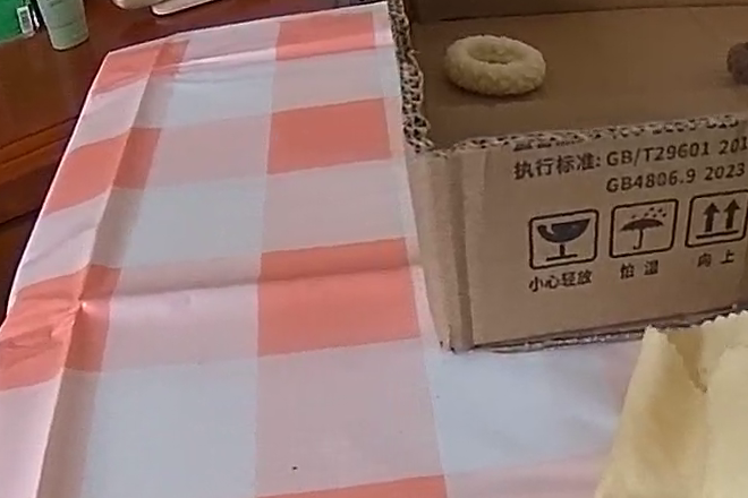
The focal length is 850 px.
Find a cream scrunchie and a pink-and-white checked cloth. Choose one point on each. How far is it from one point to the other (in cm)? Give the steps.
Cream scrunchie: pixel (481, 63), depth ≈ 36.1 cm
Pink-and-white checked cloth: pixel (215, 350), depth ≈ 27.8 cm
Gap in the image plane ≈ 15.4 cm
Depth gap = 36.1 - 27.8 = 8.3 cm
Total distance = √(gap in the image plane² + depth gap²) = √(15.4² + 8.3²) = 17.5 cm
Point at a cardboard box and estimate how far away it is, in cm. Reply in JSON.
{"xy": [619, 196], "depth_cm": 23.5}
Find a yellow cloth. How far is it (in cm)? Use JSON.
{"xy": [725, 447], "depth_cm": 20.1}
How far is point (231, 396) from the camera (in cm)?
26.3
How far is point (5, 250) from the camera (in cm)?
54.4
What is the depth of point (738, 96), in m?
0.352
